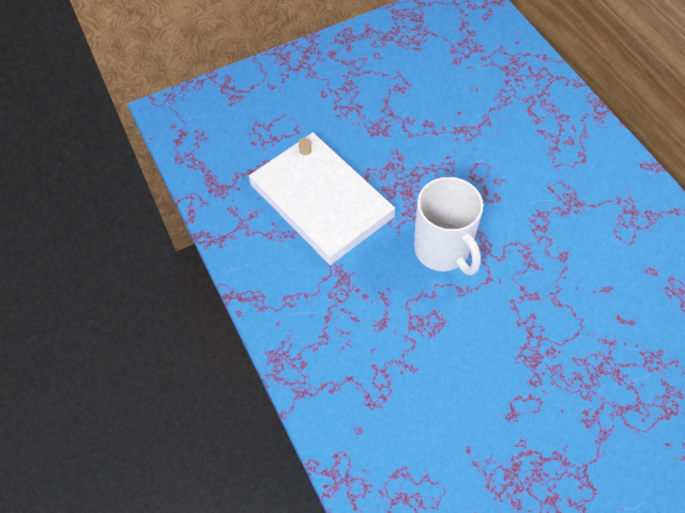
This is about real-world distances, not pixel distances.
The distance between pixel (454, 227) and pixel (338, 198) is 154 millimeters.
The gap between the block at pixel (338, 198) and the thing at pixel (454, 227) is 39 millimeters.
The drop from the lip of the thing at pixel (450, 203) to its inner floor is 94 millimeters.
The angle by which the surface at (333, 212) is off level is 0°.
